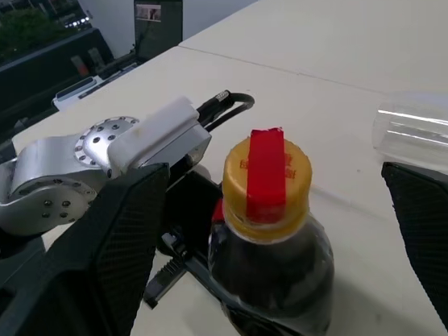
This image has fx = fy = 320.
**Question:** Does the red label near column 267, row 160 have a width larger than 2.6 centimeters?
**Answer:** Nope.

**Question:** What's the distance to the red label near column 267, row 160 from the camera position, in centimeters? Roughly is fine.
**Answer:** 10

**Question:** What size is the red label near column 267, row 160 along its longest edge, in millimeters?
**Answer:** 31

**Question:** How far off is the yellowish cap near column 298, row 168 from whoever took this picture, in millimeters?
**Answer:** 98

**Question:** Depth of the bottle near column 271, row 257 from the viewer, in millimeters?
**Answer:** 113

